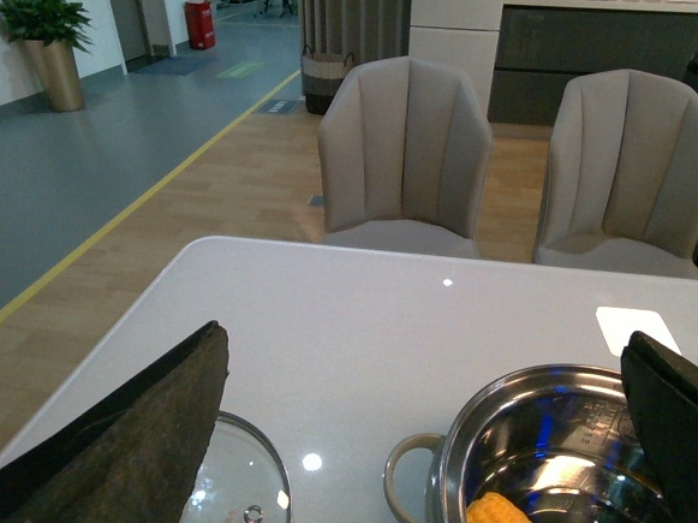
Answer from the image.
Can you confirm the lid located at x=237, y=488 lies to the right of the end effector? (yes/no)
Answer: No
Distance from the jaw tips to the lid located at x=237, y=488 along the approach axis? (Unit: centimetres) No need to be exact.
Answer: 19 cm.
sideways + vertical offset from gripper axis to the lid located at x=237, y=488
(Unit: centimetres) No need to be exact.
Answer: Left: 14 cm, then down: 36 cm.
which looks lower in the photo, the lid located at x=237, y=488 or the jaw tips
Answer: The lid located at x=237, y=488.
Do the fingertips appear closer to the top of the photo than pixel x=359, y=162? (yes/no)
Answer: No.
